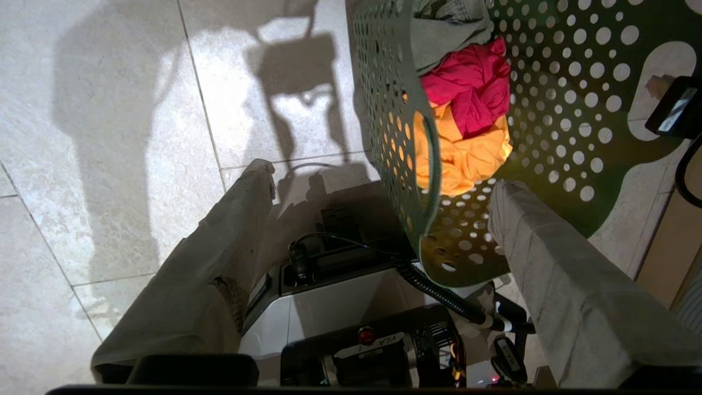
From the viewpoint of this photo, point [362, 204] is 0.799 m away.
From the viewpoint of this photo, point [168, 223] is 0.743 m away.
From the viewpoint of this photo, point [68, 80] is 0.614 m away.
From the viewpoint of this photo, point [399, 297] is 0.548 m away.
From the viewpoint of this photo, point [416, 304] is 0.560 m away.
From the viewpoint of this photo, point [91, 54] is 0.606 m away.
From point [91, 54] to point [362, 204] it is 0.567 m.
The depth of point [279, 16] is 0.637 m.
